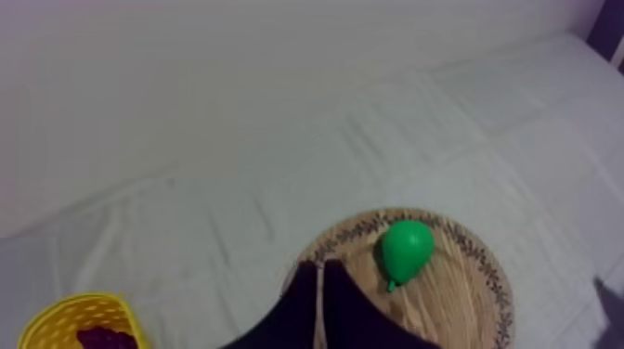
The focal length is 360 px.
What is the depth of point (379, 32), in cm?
59.2
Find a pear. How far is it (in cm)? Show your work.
Position in the image: (408, 251)
Endpoints: (381, 234), (420, 269)
Span in pixels = sqrt((420 - 381)^2 + (269 - 234)^2) = 52 px
Real span ≈ 7.5 cm
Depth = focal length * real span / span in pixels = 360 * 7.5 / 52 = 51.9 cm
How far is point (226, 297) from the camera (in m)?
0.500
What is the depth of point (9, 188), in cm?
45.5
